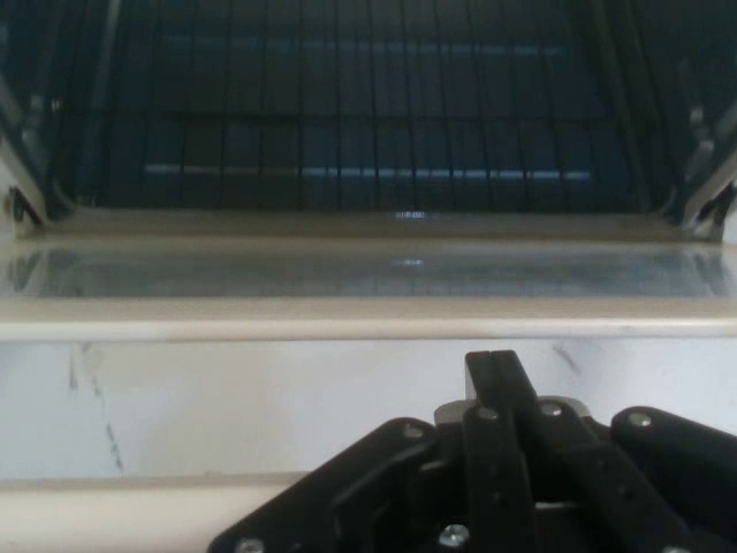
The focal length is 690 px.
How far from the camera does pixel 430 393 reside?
1.394 feet

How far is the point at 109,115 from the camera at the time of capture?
47.5 centimetres

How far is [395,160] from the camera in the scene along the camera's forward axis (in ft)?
1.578

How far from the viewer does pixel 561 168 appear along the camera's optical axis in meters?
0.488

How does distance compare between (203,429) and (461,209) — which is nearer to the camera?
(203,429)

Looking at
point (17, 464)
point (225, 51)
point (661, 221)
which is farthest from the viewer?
point (225, 51)

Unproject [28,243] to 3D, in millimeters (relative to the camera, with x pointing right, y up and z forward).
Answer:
(-191, 18, 393)

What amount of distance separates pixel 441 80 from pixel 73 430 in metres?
0.340

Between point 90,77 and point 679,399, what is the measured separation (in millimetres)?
440

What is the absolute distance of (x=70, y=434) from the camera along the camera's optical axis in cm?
39.6

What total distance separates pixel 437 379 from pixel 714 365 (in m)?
0.179

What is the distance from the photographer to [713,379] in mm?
444

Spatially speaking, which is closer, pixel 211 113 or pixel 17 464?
pixel 17 464

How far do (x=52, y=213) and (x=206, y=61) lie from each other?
0.166m

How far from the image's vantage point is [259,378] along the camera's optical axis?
0.420 m

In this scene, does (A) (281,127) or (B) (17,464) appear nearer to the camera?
(B) (17,464)

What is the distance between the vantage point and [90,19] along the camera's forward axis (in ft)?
1.617

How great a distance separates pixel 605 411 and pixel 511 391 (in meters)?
0.308

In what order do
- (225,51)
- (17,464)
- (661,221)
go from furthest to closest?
(225,51), (661,221), (17,464)

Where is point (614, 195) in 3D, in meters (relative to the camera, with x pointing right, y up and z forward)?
(0.168, 0.055, 0.480)

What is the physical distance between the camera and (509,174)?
0.483 meters

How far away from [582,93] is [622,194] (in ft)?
0.288

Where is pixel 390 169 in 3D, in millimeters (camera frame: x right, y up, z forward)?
(15, 73, 477)
